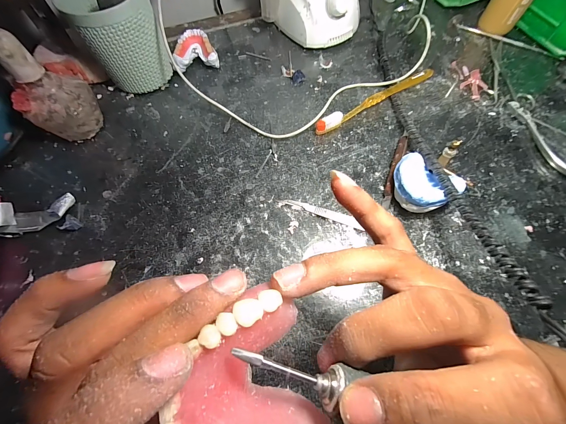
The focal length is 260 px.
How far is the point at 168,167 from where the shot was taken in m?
0.319

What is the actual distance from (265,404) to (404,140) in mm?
316

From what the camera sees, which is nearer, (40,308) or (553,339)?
(40,308)

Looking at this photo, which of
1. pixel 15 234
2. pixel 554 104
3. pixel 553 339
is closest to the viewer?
pixel 553 339

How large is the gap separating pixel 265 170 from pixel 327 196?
0.267ft

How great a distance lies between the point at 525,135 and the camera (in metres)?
0.330

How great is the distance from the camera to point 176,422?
0.078 m

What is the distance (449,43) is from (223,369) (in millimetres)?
526

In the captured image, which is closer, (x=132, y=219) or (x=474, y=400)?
(x=474, y=400)

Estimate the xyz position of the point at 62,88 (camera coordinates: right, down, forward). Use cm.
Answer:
(-24.7, -13.8, 29.0)

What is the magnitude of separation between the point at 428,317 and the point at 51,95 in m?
0.398

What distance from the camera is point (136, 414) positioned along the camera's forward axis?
6.3 centimetres

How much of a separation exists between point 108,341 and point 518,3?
585 mm

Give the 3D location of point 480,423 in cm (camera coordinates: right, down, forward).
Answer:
(5.1, 5.4, 6.6)

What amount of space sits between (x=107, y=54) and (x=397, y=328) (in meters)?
0.400

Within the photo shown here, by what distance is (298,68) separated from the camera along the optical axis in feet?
1.257

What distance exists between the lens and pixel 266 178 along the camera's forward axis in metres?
0.310

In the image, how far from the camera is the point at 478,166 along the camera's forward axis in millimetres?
312

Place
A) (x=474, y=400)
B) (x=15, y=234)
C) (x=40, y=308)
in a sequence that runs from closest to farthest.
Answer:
(x=474, y=400)
(x=40, y=308)
(x=15, y=234)

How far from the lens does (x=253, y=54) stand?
402mm

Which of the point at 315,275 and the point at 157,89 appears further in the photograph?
the point at 157,89

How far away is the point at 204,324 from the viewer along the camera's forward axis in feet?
0.294

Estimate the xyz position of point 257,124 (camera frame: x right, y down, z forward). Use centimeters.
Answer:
(-3.4, -11.7, 34.4)
